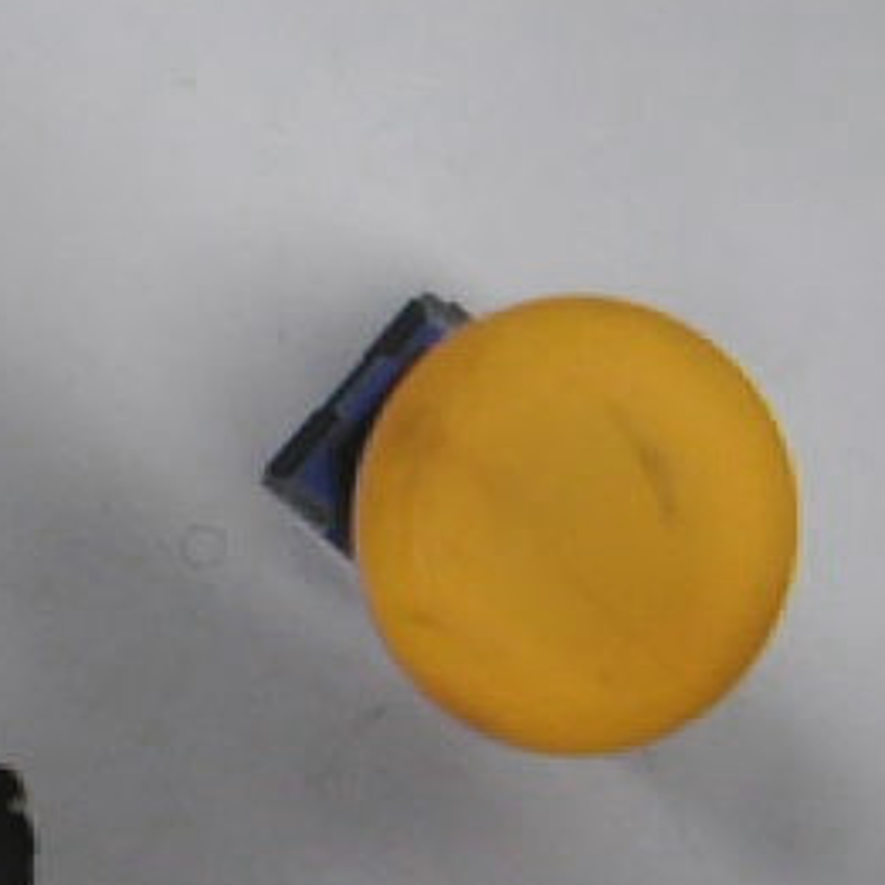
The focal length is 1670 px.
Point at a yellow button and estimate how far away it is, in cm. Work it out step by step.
Pixel: (578, 517)
Opposite edges: (576, 300), (576, 751)
Size in the image = 751 − 300 = 451 px
Physical size ≈ 3.8 cm
Depth = focal length × physical size / size in the image = 1670 × 3.8 / 451 = 14.1 cm
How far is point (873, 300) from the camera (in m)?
0.223
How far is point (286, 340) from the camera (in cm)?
20.5
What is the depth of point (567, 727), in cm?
14.1
